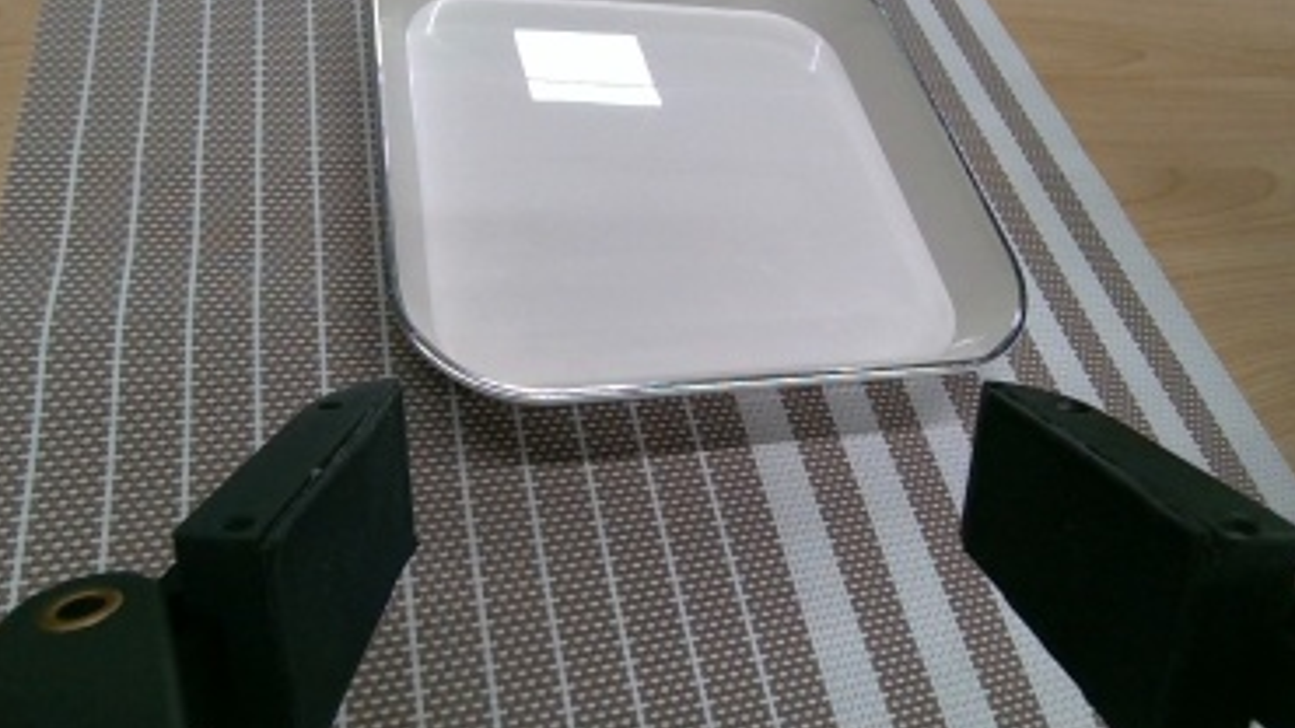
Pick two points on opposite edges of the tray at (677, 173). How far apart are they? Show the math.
Physical size ≈ 14.9 cm
Edges: (387, 187), (956, 155)
Size in pixels = √((956 - 387)² + (187 - 155)²) = 570 px
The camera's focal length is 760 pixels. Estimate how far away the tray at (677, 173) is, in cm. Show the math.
Distance = focal length × physical size / size in pixels = 760 × 14.9 / 570 = 19.9 cm
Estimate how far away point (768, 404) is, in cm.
17.7
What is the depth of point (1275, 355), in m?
0.22
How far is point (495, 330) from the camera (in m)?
0.17
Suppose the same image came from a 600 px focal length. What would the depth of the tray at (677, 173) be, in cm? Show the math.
Distance = focal length × physical size / size in pixels = 600 × 14.9 / 570 = 15.7 cm
